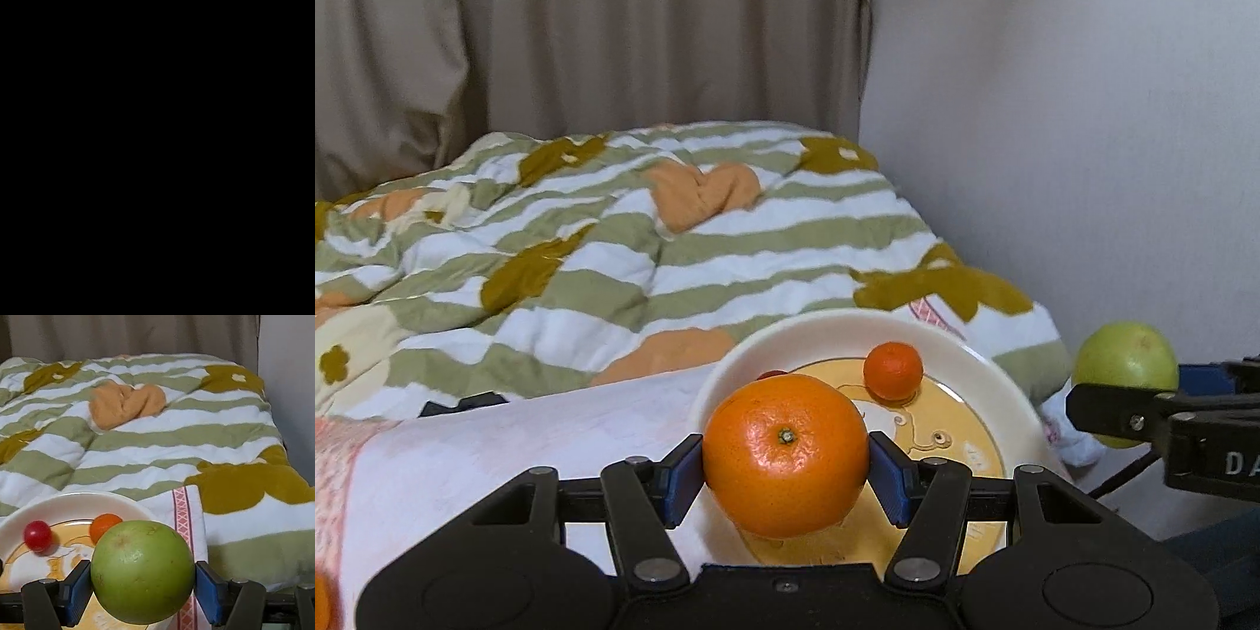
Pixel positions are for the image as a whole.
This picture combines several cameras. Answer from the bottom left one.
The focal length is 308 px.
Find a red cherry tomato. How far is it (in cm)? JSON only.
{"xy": [37, 535], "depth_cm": 29.2}
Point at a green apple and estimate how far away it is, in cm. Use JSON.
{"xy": [142, 571], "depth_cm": 11.3}
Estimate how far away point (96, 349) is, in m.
1.270
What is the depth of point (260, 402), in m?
0.784
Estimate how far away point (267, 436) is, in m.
0.669
